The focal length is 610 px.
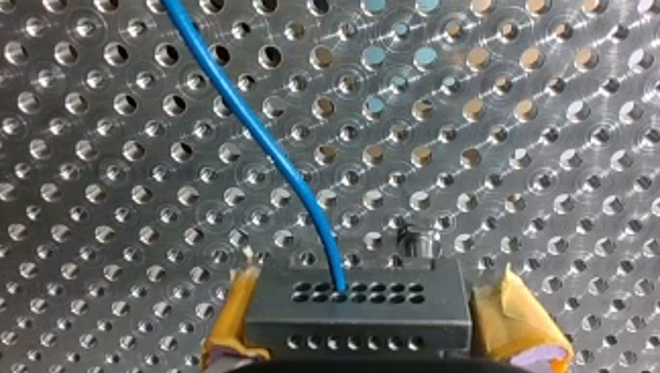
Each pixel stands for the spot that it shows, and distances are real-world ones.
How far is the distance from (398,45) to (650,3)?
0.303 ft

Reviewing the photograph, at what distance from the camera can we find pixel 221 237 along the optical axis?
27.8 centimetres

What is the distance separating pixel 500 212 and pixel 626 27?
3.41 inches

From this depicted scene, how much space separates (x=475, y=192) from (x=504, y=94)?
0.043 metres

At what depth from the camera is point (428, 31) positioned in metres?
0.231

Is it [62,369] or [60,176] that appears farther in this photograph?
[62,369]

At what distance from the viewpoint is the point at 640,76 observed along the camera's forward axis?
0.229 meters

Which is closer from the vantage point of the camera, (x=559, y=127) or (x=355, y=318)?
(x=355, y=318)

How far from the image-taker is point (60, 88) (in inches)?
10.13

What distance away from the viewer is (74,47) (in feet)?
0.820

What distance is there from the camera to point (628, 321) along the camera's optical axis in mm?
274

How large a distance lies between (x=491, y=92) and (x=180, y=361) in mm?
199

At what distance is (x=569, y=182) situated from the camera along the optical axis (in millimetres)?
250

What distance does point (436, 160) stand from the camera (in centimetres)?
25.2

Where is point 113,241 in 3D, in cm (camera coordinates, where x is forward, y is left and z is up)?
(28.5, 9.8, -2.5)

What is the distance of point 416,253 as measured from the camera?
25.9cm

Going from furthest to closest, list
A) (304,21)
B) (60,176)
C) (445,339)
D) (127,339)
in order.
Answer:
(127,339) > (60,176) > (304,21) > (445,339)

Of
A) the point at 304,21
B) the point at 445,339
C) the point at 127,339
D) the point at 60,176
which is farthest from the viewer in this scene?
the point at 127,339

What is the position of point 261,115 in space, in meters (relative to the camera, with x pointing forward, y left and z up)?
(0.252, 0.028, 0.029)

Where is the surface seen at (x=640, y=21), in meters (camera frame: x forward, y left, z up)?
(0.221, -0.114, 0.061)

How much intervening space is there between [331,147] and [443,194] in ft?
0.169

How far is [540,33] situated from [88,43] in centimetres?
17.4
